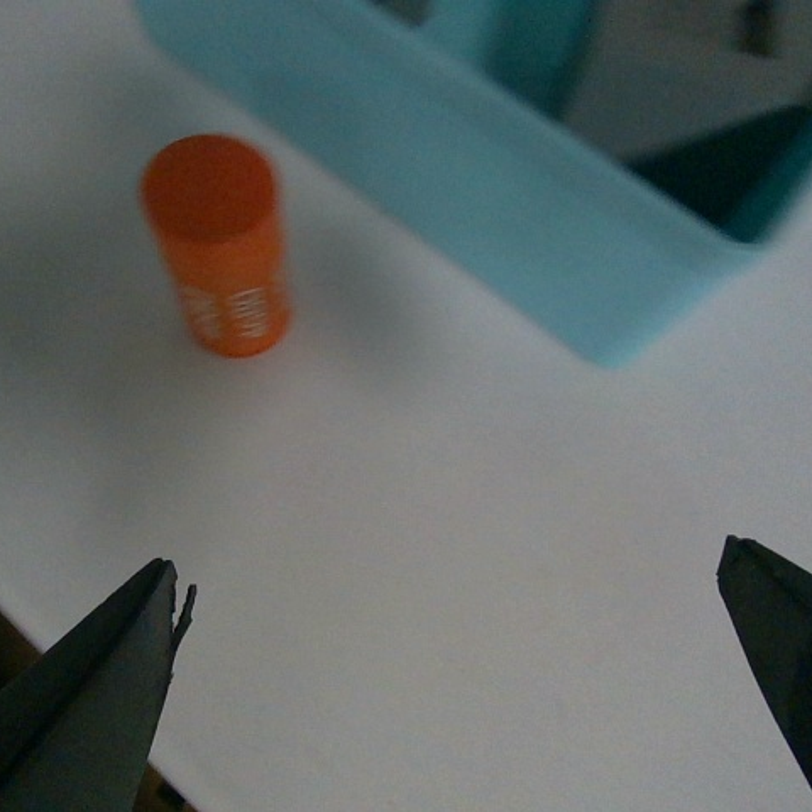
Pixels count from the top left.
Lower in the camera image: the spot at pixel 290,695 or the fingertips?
The spot at pixel 290,695
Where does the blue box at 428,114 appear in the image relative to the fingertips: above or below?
Above
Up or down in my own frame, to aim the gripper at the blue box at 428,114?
up
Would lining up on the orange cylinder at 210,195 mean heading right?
No
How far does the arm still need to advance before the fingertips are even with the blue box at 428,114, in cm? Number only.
18.0
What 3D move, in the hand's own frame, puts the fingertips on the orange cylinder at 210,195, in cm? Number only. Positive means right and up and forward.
-6.1, 2.1, 15.4
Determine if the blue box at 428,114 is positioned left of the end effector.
No
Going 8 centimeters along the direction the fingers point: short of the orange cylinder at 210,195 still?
Yes
